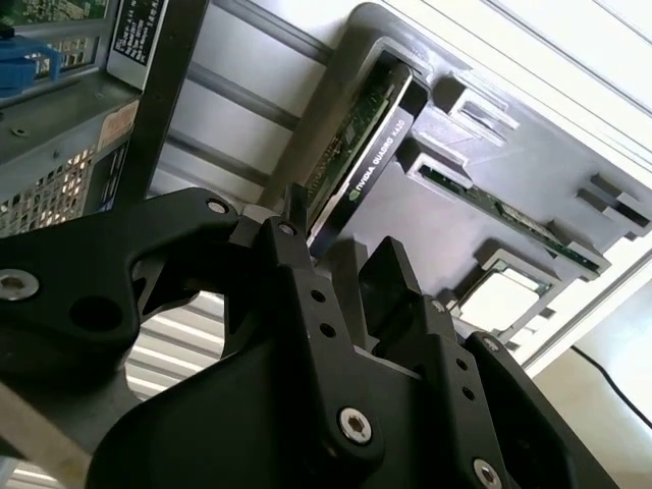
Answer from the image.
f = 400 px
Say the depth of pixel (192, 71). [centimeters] 21.1
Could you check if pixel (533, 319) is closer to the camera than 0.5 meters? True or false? True.
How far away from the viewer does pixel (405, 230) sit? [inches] 10.1
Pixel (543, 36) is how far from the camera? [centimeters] 20.4
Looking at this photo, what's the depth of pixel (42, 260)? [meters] 0.067
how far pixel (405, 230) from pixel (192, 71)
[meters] 0.154
